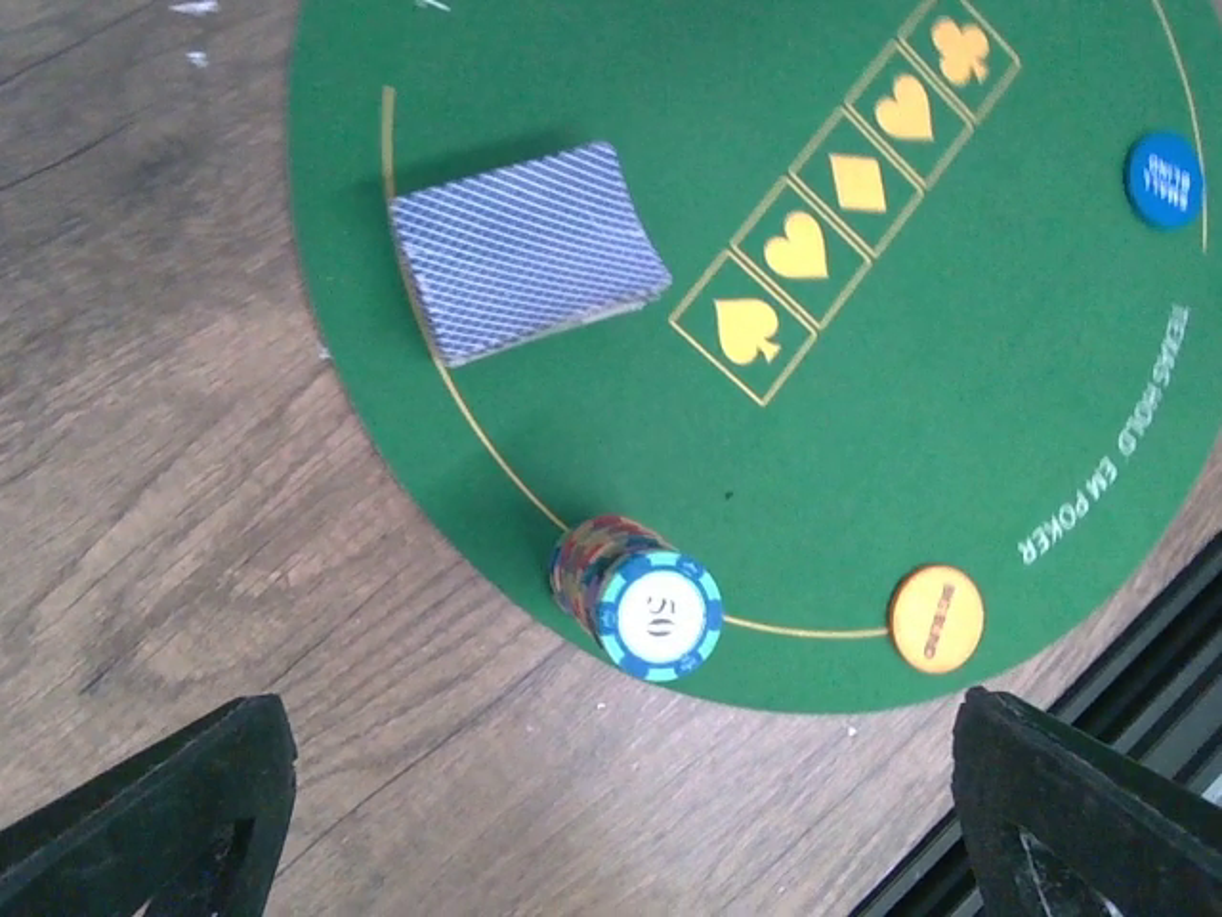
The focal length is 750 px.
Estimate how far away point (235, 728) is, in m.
0.081
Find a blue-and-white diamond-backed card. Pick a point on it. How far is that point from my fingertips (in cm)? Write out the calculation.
Where the fingertips would meet: pixel (623, 738), depth ≈ 9.5 cm
Blue-and-white diamond-backed card: pixel (531, 249), depth ≈ 27.5 cm
Forward = object depth - fingertip depth = 27.5 - 9.5 = 18.0 cm
Right of the fingertips ≈ -3.3 cm
Down from the fingertips ≈ -11.4 cm
Total distance = sqrt(forward^2 + right^2 + down^2) = sqrt(18.0^2 + (-3.3)^2 + (-11.4)^2) = 21.6 cm
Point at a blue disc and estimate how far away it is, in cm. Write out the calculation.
Location: (1165, 180)
Edges: (1164, 132), (1164, 228)
Size in the image = 228 - 132 = 96 px
Actual size ≈ 5.0 cm
Distance = focal length * actual size / size in the image = 750 * 5.0 / 96 = 39.1 cm
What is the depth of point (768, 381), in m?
0.330
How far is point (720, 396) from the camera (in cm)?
32.4
